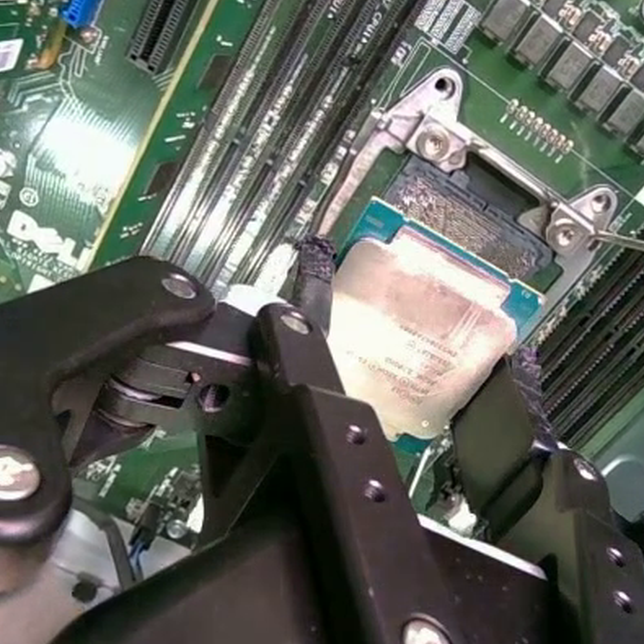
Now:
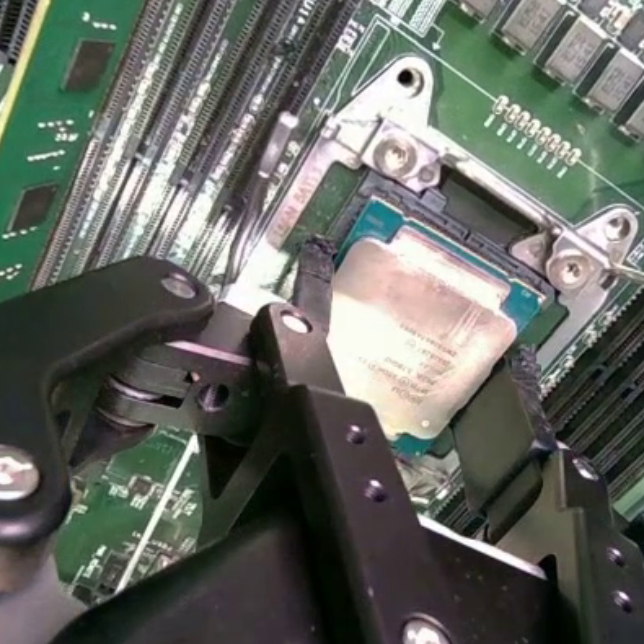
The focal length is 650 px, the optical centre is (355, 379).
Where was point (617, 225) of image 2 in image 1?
[601, 201]
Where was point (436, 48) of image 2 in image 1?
[465, 62]
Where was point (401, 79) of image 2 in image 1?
[438, 85]
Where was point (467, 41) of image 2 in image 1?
[488, 58]
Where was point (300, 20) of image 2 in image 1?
[364, 40]
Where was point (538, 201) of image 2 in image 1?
[540, 181]
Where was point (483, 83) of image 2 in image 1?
[500, 90]
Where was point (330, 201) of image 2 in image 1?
[379, 178]
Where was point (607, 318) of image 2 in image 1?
[593, 276]
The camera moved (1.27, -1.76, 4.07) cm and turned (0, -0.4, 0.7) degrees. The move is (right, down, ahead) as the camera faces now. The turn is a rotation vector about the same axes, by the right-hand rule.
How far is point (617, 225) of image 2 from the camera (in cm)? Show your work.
In image 1: (601, 201)
Lens distortion: small
Without the rotation = (601, 201) rotated by (0, 0.4, -0.7) degrees = (604, 197)
Disparity in y = 197 - 225 = -28 px
Pixels from centre = 197 - 379 = -182 px
Depth = (focal length * move down - pixels from centre * move ahead) / disparity = (650 * (-1.76) - (-182) * 4.07) / (-28) = (-1144 - (-740.74)) / (-28) = -403.26 / (-28) = 14.4 cm
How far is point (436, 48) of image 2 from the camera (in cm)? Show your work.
In image 1: (465, 62)
Lens distortion: small
Without the rotation = (465, 62) rotated by (0, 0.4, -0.7) degrees = (466, 60)
Disparity in x = 466 - 436 = 30 px
Pixels from centre = 466 - 355 = 111 px
Depth = (focal length * move right - pixels from centre * move ahead) / disparity = (650 * 1.27 - 111 * 4.07) / 30 = (825.5 - 451.77) / 30 = 373.73 / 30 = 12.5 cm
